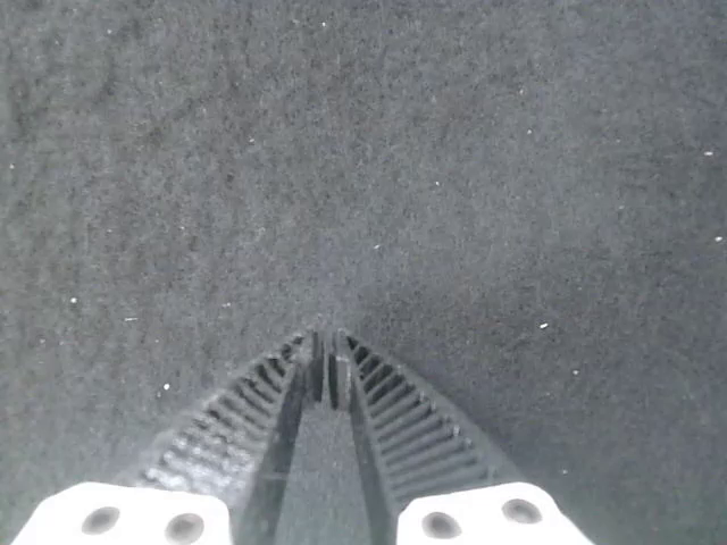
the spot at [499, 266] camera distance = 13.7 cm
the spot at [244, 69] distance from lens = 14.6 cm
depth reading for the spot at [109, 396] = 14.6 cm
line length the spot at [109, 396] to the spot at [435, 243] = 10.1 cm
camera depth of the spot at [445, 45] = 14.0 cm
